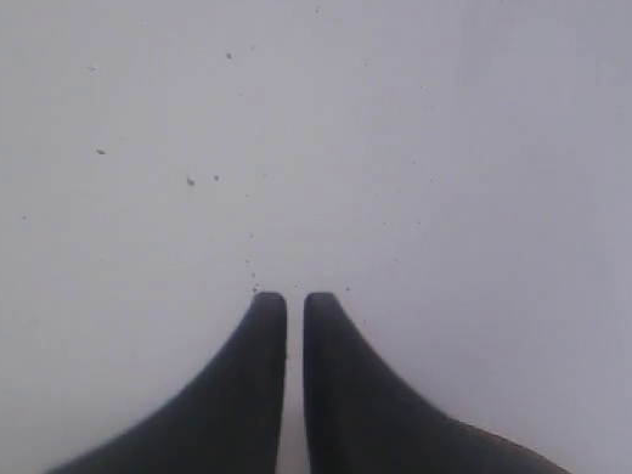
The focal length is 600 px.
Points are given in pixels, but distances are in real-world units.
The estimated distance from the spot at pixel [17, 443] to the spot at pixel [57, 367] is 8.4 centimetres.
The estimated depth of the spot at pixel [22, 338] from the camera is 61.6 centimetres.
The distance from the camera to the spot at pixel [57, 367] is 62.2 centimetres.
